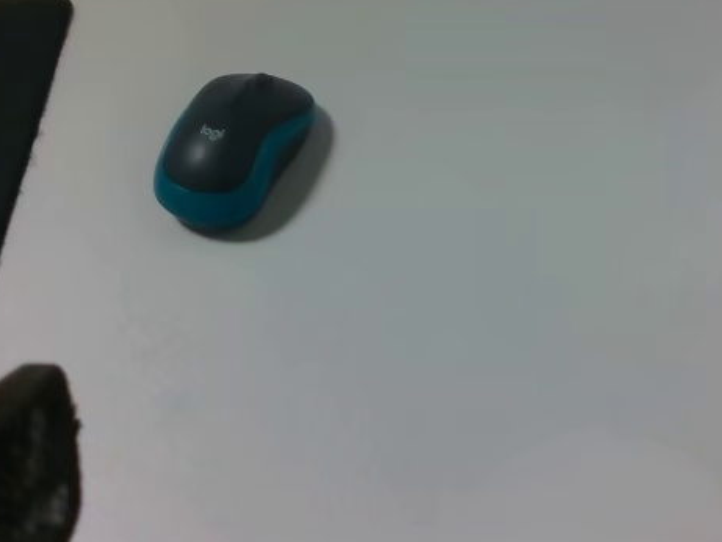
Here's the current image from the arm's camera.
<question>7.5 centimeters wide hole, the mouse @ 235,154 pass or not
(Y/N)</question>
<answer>Y</answer>
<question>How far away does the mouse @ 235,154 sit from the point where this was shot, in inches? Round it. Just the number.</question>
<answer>17</answer>
